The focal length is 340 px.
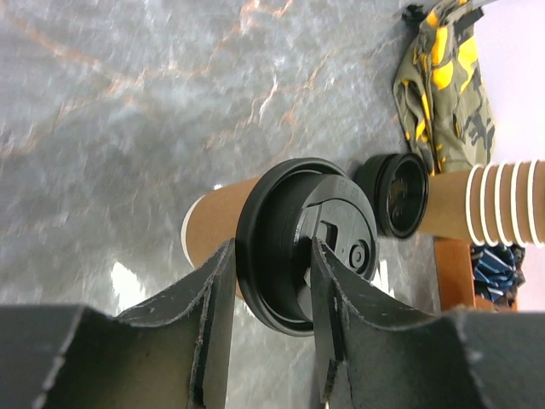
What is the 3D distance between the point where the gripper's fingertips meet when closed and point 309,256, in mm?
17

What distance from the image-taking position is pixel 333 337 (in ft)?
0.28

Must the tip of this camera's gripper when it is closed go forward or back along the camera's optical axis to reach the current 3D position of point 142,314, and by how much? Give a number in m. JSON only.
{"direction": "back", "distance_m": 0.079}

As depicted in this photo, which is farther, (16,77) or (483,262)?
(483,262)

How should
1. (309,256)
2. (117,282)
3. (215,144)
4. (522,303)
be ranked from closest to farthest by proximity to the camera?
(309,256)
(117,282)
(215,144)
(522,303)

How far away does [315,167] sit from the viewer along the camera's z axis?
163 mm

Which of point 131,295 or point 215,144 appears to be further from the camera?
point 215,144

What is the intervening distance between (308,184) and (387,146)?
0.29 metres

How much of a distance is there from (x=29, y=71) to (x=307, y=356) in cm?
29.0

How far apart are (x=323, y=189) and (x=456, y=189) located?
26.4cm

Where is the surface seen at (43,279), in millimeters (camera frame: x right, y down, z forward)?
(-117, 37, 165)

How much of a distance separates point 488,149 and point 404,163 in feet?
1.10

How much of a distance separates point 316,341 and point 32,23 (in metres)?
0.20

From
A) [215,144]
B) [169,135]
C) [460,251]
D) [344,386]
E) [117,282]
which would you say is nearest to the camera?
[344,386]

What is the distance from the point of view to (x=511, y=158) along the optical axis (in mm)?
628

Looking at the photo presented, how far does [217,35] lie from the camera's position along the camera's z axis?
23.7 centimetres

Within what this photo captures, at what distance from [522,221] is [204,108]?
30.2cm

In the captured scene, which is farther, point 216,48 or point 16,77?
point 216,48

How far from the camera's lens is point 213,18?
0.23m

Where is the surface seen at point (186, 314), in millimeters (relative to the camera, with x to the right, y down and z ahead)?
(-19, 23, 70)

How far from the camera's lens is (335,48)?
0.34 meters

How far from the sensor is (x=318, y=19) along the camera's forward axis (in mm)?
316

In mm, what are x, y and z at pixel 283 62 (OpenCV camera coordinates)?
(5, -122, 283)

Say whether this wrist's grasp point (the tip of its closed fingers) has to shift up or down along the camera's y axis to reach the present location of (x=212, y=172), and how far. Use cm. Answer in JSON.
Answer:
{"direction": "up", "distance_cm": 4.2}

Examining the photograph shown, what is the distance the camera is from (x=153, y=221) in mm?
205

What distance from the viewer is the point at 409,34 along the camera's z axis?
45.1cm

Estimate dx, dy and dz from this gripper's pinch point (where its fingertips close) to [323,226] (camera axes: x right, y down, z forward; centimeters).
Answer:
(2.3, -0.9, 0.5)
